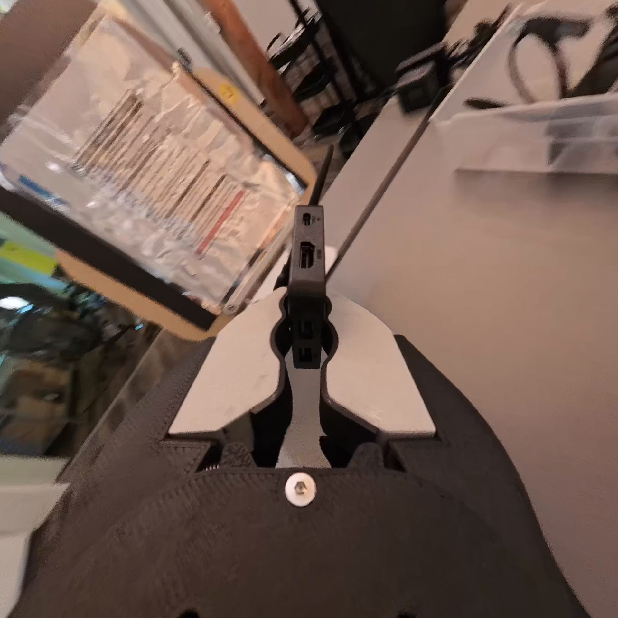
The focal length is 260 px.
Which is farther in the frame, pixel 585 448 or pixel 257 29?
pixel 257 29

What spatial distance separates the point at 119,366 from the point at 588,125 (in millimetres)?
3680

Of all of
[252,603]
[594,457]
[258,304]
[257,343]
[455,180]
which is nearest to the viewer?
[252,603]

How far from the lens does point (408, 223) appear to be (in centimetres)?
45.2

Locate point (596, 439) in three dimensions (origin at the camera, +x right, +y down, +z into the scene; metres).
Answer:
(0.247, 0.112, 0.223)

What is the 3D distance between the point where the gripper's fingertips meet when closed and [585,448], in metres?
0.28

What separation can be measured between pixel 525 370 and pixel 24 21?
69.8cm

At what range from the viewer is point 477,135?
1.191 ft

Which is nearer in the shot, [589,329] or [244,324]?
[244,324]

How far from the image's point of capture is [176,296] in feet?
1.25

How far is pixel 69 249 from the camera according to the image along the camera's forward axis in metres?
0.33

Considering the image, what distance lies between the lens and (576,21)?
0.32m

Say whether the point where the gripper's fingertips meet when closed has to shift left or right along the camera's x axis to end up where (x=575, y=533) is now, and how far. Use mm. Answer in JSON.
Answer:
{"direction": "right", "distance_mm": 213}

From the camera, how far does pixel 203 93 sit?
35.1cm

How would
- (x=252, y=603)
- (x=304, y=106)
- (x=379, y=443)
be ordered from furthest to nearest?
1. (x=304, y=106)
2. (x=379, y=443)
3. (x=252, y=603)

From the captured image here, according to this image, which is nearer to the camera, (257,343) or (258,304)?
(257,343)

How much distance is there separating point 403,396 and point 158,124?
1.428 feet

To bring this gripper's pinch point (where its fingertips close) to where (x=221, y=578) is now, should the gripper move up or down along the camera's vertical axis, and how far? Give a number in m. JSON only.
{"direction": "down", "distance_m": 0.051}

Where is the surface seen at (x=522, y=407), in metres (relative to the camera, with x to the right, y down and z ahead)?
(0.213, 0.098, 0.259)

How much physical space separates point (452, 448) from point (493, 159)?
47.6 cm

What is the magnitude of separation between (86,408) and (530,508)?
13.117ft

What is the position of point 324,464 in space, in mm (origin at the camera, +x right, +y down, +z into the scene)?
(21, 207, 345)

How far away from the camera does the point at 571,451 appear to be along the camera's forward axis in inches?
8.97

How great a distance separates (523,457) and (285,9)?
5975 mm

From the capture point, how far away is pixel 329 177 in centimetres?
206.0

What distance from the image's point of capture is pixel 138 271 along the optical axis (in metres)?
0.36

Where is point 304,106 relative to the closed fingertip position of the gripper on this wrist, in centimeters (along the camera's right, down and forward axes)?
(-5.1, -239.7, 293.0)
